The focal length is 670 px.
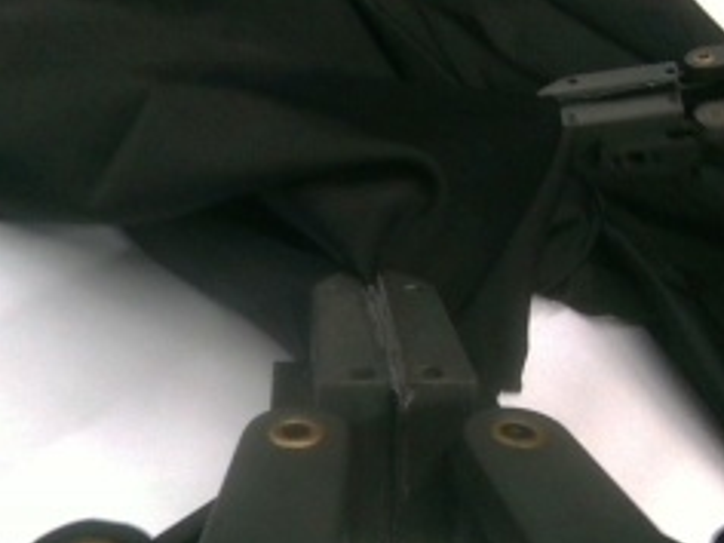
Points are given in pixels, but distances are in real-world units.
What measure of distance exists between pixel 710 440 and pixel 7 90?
0.223 metres

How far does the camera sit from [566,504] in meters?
0.062

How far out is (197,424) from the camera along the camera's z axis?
15.1 cm

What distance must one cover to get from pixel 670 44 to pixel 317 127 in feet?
0.791

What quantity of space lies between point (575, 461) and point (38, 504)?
11.1 centimetres

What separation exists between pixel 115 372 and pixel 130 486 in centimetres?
2.6

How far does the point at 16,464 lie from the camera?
13.2 cm

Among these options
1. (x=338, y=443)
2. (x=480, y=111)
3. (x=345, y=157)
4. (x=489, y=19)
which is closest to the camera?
(x=338, y=443)

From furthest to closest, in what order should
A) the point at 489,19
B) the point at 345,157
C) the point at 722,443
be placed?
the point at 489,19
the point at 722,443
the point at 345,157

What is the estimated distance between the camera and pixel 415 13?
0.803 ft

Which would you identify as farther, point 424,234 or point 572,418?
point 572,418

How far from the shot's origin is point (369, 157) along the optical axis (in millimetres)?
133

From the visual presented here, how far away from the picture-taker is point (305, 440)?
73 mm

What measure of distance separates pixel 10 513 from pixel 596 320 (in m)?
0.174

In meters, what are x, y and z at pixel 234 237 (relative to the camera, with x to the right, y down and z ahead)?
(-0.029, -0.008, 0.148)

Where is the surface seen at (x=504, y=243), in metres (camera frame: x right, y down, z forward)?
(0.032, -0.006, 0.154)

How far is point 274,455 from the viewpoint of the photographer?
0.068 m

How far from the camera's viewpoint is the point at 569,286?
215 mm

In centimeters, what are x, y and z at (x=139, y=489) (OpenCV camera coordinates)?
(-4.8, 4.7, 13.9)

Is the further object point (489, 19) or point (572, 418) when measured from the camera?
point (489, 19)

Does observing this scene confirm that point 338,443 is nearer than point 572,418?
Yes

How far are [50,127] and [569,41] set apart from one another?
21.8 centimetres

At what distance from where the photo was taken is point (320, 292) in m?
0.113
